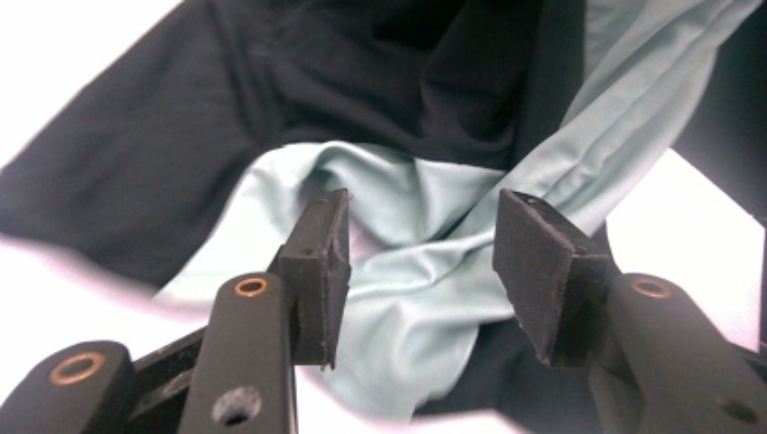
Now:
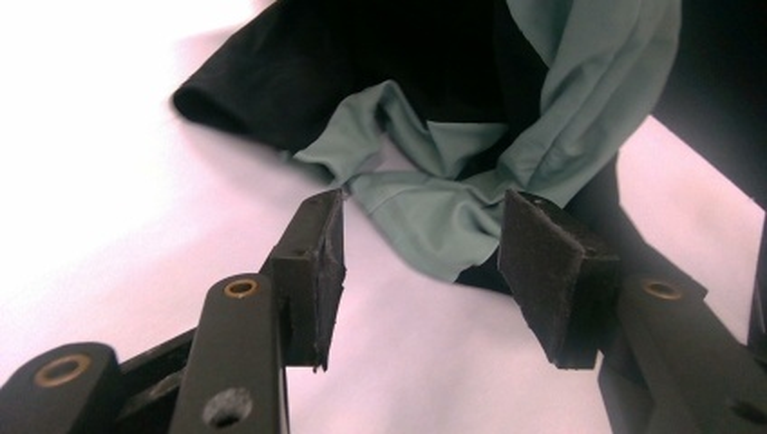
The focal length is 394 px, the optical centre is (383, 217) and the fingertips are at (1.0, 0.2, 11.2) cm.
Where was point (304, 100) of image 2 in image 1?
[189, 180]
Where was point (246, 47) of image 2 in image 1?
[104, 106]
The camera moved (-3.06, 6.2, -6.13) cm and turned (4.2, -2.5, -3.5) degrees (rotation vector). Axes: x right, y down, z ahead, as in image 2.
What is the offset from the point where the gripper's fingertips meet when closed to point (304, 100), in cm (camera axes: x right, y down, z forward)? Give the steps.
Match in image 1: (189, 180)
Lens distortion: small
With the camera's turn undone = (189, 180) rotated by (-4.2, 2.5, 3.5) degrees = (213, 198)
Disparity in y = 198 - 100 = 98 px
Pixels from centre = 198 - 217 = -19 px
Depth = (focal length * move down - pixels from centre * move ahead) / disparity = (394 * 6.2 - (-19) * (-6.13)) / 98 = (2442.8 - 116.47) / 98 = 2326.33 / 98 = 23.7 cm
Right of the camera = (x - centre x) * depth / focal length = (304 - 383) * 23.7 / 394 = -4.8 cm
Down from the camera = (y - centre y) * depth / focal length = (100 - 217) * 23.7 / 394 = -7.0 cm
From the fingertips = (right, down, depth) - fingertips = (-4.8, -7.0, 23.7) - (1.0, 0.2, 11.2) = (-5.8, -7.2, 12.5) cm
Between the fingers? no
